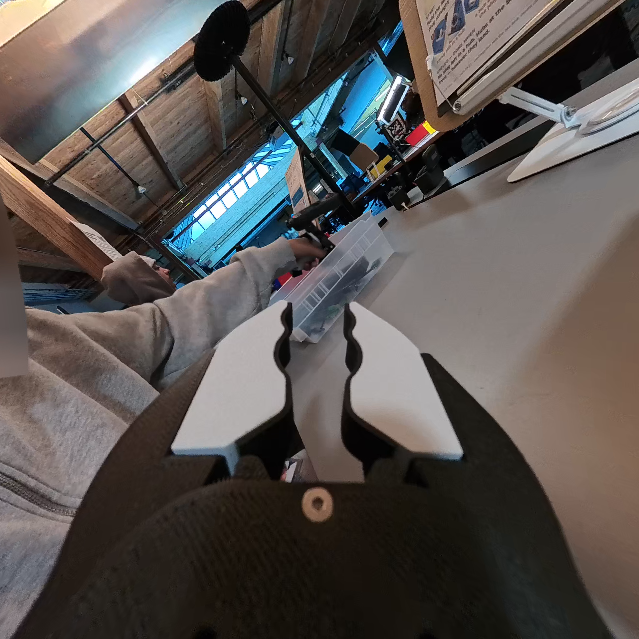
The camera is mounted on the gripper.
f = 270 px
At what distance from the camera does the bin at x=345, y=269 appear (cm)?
~53.2 centimeters.

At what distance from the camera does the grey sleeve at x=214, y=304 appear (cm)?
~47.8 centimeters.

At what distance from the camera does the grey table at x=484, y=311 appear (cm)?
~25.4 centimeters.

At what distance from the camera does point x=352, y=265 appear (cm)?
~53.8 centimeters.

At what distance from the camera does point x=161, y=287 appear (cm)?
~123.4 centimeters.

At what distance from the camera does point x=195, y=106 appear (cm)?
~435.8 centimeters.

